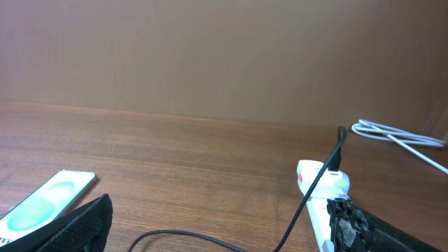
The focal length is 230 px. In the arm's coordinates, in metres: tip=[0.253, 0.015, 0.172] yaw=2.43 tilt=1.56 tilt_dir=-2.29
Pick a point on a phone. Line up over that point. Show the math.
Phone: pixel (52, 199)
Where the gripper would land: below the picture
Offset right in the picture ≈ -0.240 m
Offset up in the picture ≈ 0.180 m
Picture right, in the arm's axes = (cos(yaw), sin(yaw)) = (cos(2.43), sin(2.43)) = (-0.757, 0.653)
Picture up, in the arm's axes = (-sin(yaw), cos(yaw)) = (-0.653, -0.757)
Move = offset right × picture right + offset up × picture up = -0.240 × (-0.757, 0.653) + 0.180 × (-0.653, -0.757) = (0.064, -0.293) m
Goal = tip + move = (0.253, 0.015) + (0.064, -0.293) = (0.317, -0.278) m
Length of the move = √(0.064² + (-0.293)²) = 0.300 m
Already lined up (within 0.02 m)? 0.300 ≥ 0.02, so no
